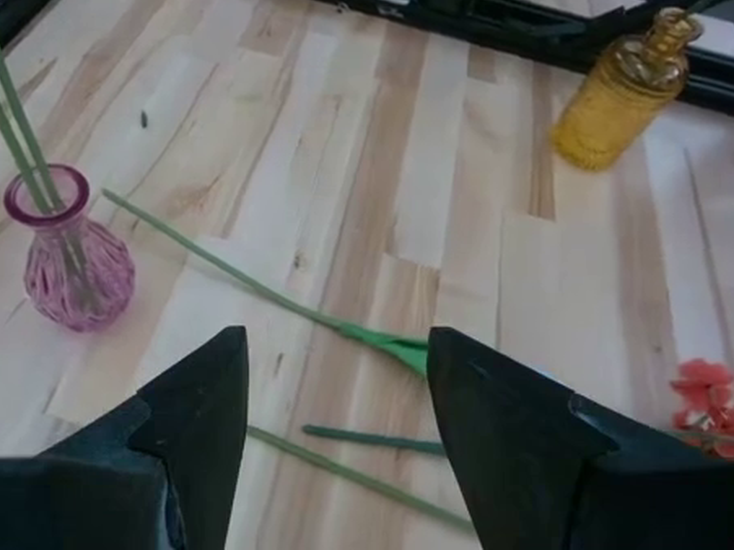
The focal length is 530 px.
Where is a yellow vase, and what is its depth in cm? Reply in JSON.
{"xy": [633, 83], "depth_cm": 40.1}
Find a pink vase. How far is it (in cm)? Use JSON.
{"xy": [77, 287], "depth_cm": 28.6}
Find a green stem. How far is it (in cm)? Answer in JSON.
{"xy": [264, 436], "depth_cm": 30.6}
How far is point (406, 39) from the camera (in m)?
0.534
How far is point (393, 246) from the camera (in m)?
0.393
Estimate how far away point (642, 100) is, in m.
0.406
